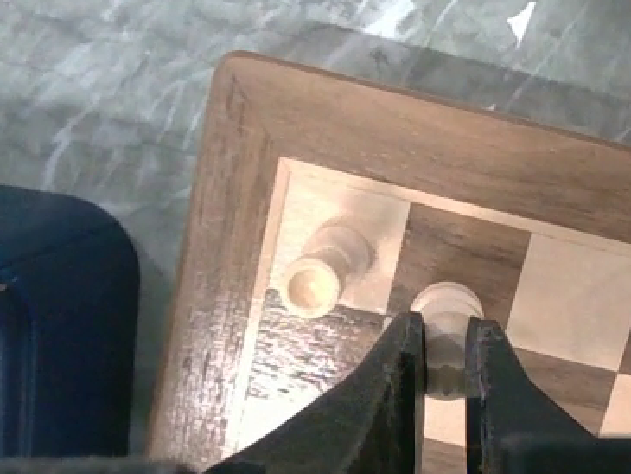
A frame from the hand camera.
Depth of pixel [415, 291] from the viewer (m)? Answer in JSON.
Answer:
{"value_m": 0.189}
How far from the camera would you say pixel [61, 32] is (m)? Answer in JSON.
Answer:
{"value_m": 0.224}
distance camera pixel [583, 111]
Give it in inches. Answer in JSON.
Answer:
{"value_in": 7.6}
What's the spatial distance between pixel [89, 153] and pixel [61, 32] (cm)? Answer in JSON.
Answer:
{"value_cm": 3.3}
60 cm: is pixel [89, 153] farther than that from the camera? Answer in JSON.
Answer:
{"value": false}
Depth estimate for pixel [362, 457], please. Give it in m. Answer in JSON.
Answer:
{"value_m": 0.080}
